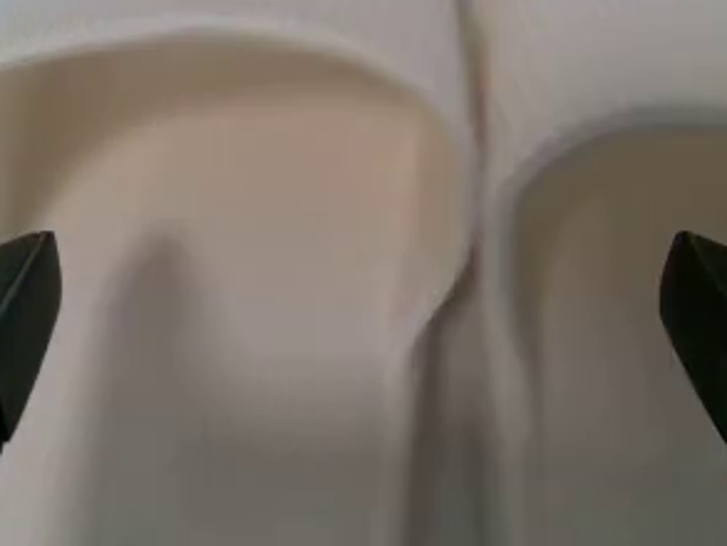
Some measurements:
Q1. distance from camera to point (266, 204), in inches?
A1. I'd estimate 6.8 inches.

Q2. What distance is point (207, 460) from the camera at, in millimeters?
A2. 156 millimeters or so.

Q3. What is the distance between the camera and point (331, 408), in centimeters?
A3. It's roughly 16.1 centimeters from the lens.

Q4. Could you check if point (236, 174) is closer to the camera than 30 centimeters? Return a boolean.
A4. true

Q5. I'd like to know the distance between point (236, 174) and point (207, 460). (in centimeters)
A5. Roughly 6.0 centimeters in a straight line.

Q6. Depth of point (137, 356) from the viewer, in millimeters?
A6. The depth is 162 millimeters.

